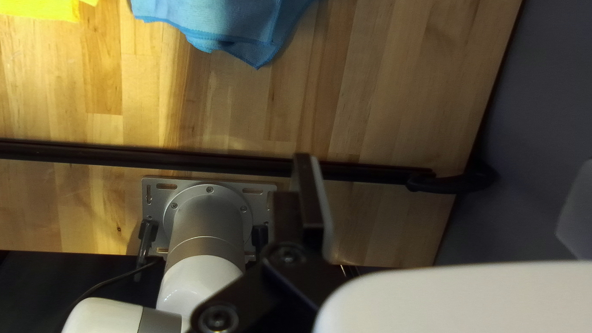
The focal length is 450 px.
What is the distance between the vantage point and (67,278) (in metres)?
0.965

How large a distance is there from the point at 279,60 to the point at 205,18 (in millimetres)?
107

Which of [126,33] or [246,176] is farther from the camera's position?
[246,176]

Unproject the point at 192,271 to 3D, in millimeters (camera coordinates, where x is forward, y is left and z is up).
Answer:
(438, 104, -105)

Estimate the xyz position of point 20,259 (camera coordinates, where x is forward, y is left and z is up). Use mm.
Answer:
(989, 645, -219)

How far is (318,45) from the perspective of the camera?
0.561 m

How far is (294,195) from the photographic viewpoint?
12.5cm

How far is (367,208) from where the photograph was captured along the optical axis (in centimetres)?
66.4

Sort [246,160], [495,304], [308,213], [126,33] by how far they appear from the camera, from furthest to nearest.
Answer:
[246,160] > [126,33] > [308,213] > [495,304]

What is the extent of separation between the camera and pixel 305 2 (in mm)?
524

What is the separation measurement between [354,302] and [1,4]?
55.8 centimetres

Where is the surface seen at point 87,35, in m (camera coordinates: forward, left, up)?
(0.508, 0.245, 0.154)

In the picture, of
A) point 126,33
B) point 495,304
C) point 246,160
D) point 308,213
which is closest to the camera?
point 495,304

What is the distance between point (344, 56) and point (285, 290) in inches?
19.98

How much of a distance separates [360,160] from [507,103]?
0.193 meters

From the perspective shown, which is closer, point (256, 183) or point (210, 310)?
point (210, 310)

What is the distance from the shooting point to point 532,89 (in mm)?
548

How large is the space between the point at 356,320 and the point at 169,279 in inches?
16.11

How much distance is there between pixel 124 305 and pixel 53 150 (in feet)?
0.934

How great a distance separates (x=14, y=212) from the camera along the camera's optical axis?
0.578m

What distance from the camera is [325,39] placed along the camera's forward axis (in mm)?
558

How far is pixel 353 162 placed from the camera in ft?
2.077

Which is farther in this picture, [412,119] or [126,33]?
[412,119]
